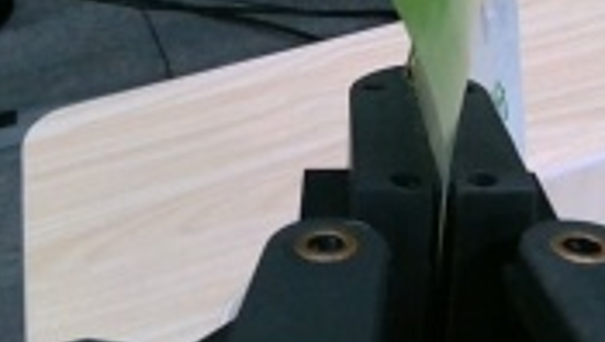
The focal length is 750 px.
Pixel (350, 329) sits 6.6 cm from the camera.
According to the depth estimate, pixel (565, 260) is 7.4 cm from the camera.
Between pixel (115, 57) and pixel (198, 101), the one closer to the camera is pixel (198, 101).
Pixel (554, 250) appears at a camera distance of 7.6 cm.
